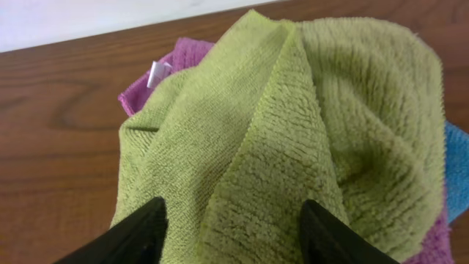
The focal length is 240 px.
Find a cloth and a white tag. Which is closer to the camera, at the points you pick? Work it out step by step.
Cloth: at (341, 149), depth ≈ 9.9 cm
White tag: at (160, 70), depth ≈ 19.1 cm
Comparison: 9.9 < 19.1
Closer to the camera: cloth
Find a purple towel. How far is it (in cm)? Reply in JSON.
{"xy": [186, 56], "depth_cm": 19.0}
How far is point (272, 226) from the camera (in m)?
0.090
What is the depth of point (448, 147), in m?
0.116
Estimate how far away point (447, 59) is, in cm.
18.3
